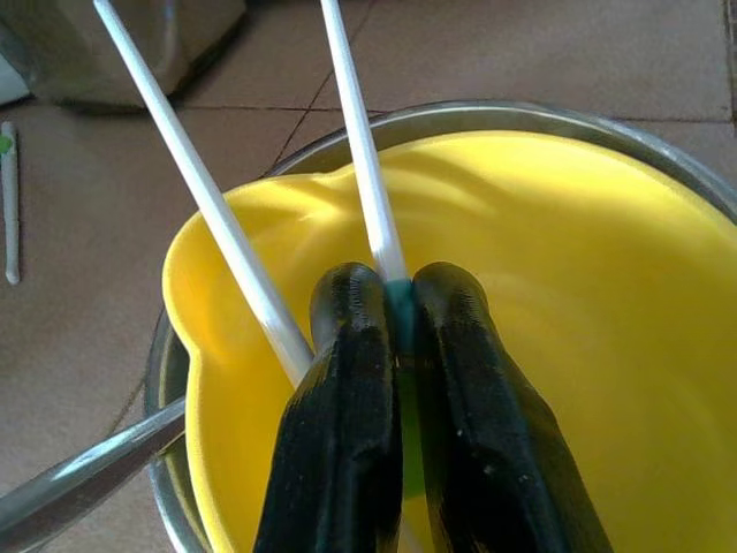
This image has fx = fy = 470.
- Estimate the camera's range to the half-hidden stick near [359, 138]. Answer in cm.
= 13.1
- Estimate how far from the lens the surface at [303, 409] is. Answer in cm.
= 6.2
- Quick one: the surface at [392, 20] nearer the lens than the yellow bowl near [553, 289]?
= nope
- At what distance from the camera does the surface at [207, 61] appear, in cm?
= 27.7
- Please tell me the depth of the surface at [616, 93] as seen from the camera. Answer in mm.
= 195
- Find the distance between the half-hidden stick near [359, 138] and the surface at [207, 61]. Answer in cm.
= 19.7
